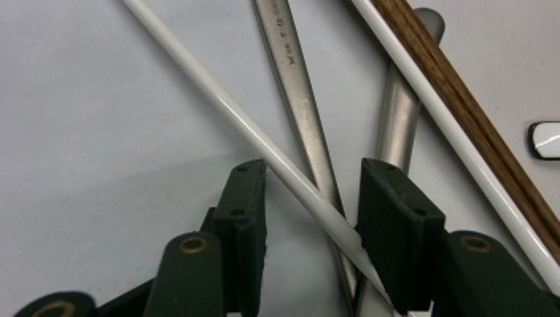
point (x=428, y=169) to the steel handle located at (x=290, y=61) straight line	67 millimeters
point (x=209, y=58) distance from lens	120 millimeters
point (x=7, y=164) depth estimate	95 millimeters
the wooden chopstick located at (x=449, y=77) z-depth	130 millimeters
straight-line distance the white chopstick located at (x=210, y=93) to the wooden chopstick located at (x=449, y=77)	89 millimeters
